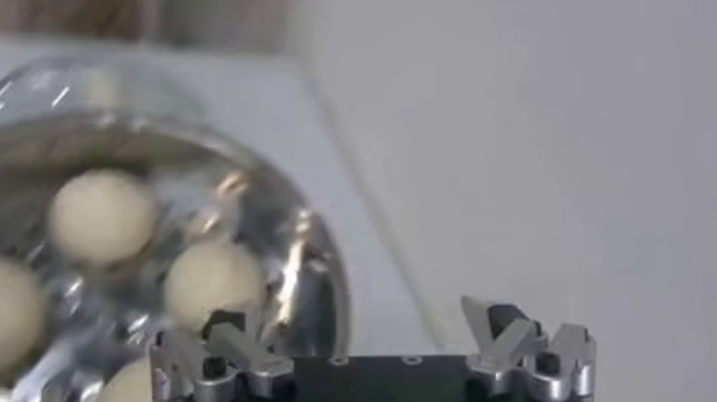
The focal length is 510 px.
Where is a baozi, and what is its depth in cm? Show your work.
Position in the image: (103, 212)
Edges: (82, 175), (124, 259)
Span in pixels = √((124 - 82)² + (259 - 175)²) = 94 px
True span ≈ 7.2 cm
Depth = focal length × true span / span in pixels = 510 × 7.2 / 94 = 39.1 cm
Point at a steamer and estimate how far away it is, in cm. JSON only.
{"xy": [307, 270], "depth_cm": 38.3}
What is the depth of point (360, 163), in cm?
78.0
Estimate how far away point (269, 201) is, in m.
0.41
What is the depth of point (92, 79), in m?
0.62
